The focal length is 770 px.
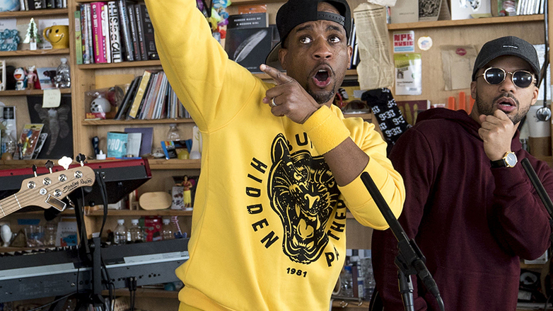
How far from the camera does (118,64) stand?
13.1ft

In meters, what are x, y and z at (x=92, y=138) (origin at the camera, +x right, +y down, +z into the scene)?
(-0.99, -0.09, 4.11)

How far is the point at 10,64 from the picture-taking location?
4.29 m

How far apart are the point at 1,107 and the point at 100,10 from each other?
893 mm

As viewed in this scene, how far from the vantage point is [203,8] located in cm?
335

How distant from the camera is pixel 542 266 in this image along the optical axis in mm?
3526

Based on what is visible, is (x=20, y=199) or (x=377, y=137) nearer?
(x=377, y=137)

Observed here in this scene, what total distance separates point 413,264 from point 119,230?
297cm

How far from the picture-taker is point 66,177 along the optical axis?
2.57 m

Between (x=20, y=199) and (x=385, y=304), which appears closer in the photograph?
(x=385, y=304)

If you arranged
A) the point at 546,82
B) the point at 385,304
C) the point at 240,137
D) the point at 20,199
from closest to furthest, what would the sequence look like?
1. the point at 240,137
2. the point at 385,304
3. the point at 20,199
4. the point at 546,82

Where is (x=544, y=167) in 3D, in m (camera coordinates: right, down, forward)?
(0.79, 0.03, 2.32)

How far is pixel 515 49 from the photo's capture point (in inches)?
84.5

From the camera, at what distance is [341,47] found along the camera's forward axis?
5.30 ft

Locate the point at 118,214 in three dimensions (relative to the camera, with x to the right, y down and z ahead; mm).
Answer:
(-834, 309, 4032)

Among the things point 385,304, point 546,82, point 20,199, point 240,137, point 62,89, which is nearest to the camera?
point 240,137

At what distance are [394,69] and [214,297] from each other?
2.39 m

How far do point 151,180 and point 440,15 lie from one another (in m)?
1.71

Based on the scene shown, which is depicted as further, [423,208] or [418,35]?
[418,35]

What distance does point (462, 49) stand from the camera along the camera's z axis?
12.0ft

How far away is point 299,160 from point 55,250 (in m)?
1.68

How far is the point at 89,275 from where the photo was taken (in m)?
2.98

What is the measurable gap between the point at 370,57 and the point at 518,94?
1587mm
